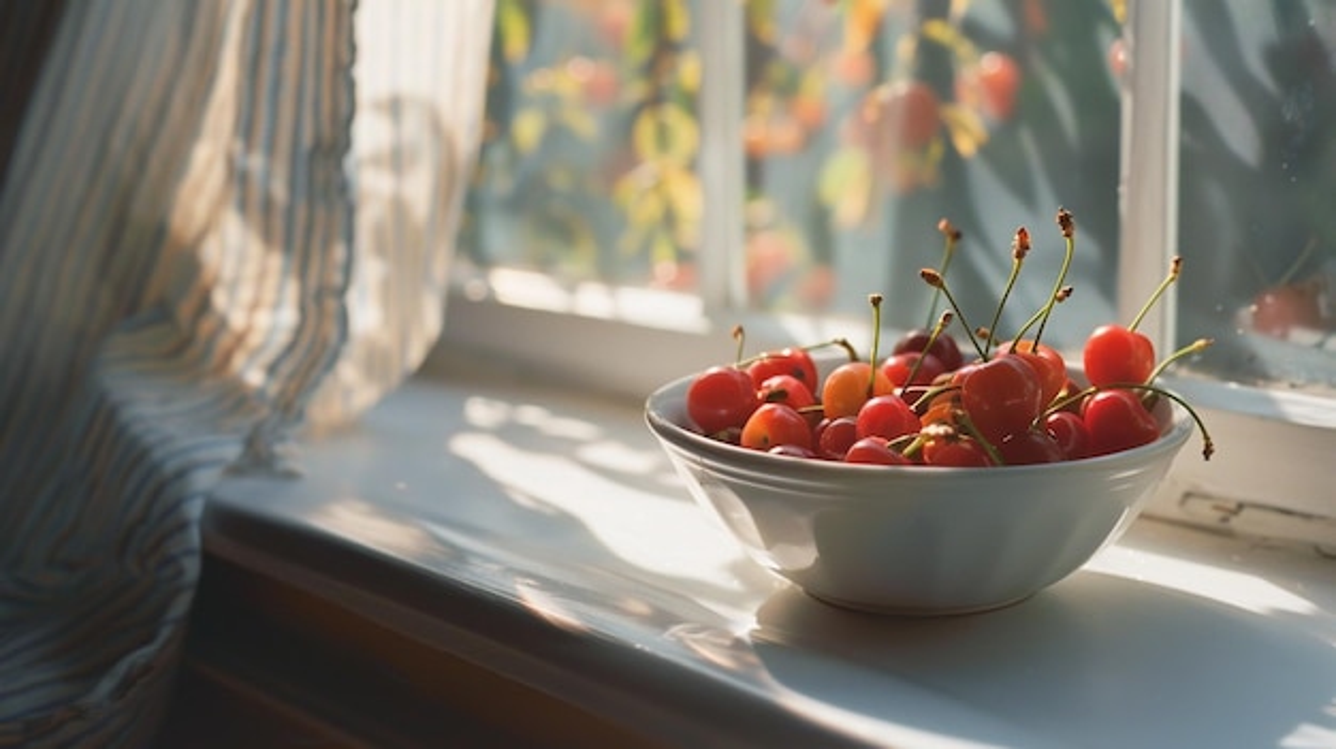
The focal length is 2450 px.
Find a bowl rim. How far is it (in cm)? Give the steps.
Pixel: (837, 468)
Edge pixels: (645, 421), (1170, 455)
Apparent size = √((1170 - 645)² + (455 - 421)²) = 526 px
Real size ≈ 16.6 cm
Depth = focal length · real size / apparent size = 2450 · 16.6 / 526 = 77.3 cm
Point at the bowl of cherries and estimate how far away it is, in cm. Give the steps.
Pixel: (931, 455)
Edge pixels: (679, 472), (1204, 429)
Apparent size = √((1204 - 679)² + (472 - 429)²) = 527 px
Real size ≈ 16.4 cm
Depth = focal length · real size / apparent size = 2450 · 16.4 / 527 = 76.2 cm
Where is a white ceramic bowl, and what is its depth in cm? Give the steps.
Pixel: (914, 515)
Edge pixels: (692, 493), (1123, 528)
Apparent size = √((1123 - 692)² + (528 - 493)²) = 432 px
Real size ≈ 13.3 cm
Depth = focal length · real size / apparent size = 2450 · 13.3 / 432 = 75.4 cm
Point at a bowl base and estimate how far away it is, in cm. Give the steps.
Pixel: (916, 609)
Edge pixels: (803, 592), (1034, 594)
Apparent size = √((1034 - 803)² + (594 - 592)²) = 231 px
Real size ≈ 7.4 cm
Depth = focal length · real size / apparent size = 2450 · 7.4 / 231 = 78.5 cm
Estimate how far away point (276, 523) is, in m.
0.934
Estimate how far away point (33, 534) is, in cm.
102.1
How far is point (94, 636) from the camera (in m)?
0.949
